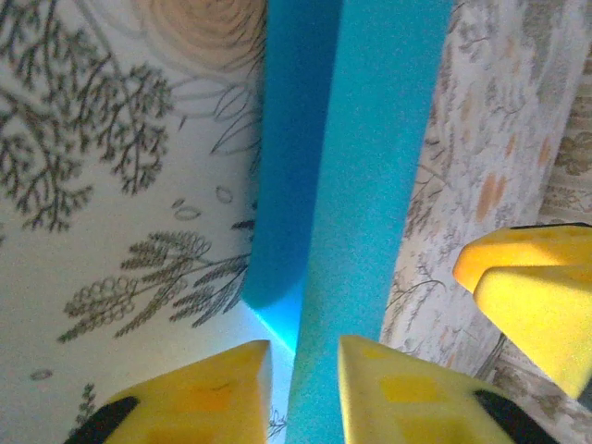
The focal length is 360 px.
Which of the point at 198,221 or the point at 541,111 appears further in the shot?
the point at 541,111

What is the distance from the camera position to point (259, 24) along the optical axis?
8.0 centimetres

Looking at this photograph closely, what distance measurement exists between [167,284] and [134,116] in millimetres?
36

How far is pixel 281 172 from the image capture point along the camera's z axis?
90 mm

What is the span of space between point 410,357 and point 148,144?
6.9 cm

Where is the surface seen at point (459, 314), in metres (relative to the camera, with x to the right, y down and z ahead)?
(0.141, 0.081, 0.315)

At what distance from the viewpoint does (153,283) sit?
7.7 centimetres

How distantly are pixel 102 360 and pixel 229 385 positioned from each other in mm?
27

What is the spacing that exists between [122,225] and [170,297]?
0.021 metres

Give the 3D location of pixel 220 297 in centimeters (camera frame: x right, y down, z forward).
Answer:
(-2.0, 1.9, 9.3)

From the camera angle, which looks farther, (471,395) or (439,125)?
(439,125)

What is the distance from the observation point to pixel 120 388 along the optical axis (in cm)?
7.8

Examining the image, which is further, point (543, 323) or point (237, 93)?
point (543, 323)

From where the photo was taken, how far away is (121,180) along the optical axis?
6.6cm

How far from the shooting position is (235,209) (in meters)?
0.089

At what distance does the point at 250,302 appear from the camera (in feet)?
0.328

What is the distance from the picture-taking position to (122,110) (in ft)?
0.207
